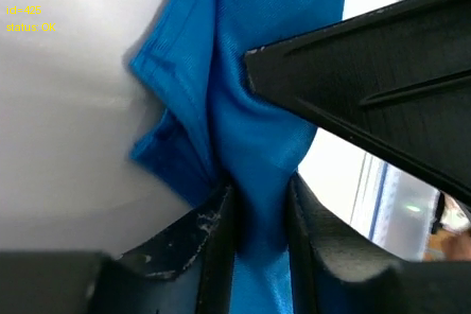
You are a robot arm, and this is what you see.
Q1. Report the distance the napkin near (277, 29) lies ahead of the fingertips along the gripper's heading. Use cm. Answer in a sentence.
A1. Only counting the approach direction, the napkin near (277, 29) is forward of the fingertip plane by 2.1 cm.

